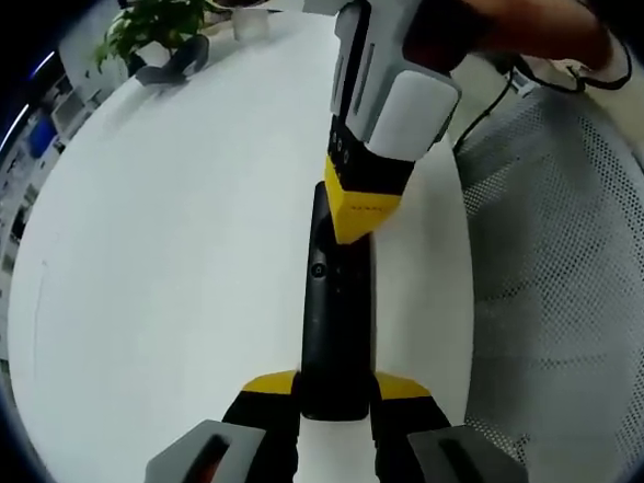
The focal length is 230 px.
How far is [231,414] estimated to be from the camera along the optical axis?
0.060 m

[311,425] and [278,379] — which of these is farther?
[311,425]

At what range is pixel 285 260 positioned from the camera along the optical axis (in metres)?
0.152

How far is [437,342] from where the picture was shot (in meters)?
0.124

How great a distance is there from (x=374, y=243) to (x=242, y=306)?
96mm

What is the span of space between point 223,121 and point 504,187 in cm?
29.6

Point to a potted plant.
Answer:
(151, 14)

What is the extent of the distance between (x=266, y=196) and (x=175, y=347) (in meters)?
0.132

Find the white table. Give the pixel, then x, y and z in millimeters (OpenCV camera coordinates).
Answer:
(173, 250), at (-119, 5, 159)

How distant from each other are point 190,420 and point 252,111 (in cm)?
30.0

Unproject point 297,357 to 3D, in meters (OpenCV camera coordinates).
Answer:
(-0.016, 0.069, 0.125)

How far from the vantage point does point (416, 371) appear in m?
0.117

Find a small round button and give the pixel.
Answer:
(318,268)

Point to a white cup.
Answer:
[246,14]

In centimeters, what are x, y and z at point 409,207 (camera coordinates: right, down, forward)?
(6.5, -2.6, 16.6)

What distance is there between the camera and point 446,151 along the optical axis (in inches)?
7.63

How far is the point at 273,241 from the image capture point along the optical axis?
158 millimetres

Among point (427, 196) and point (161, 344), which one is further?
point (427, 196)

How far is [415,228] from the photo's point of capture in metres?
0.158

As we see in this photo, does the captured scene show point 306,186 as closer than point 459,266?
No

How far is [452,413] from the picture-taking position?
10.1 centimetres

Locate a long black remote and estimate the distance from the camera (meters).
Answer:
(332,305), 0.127 meters
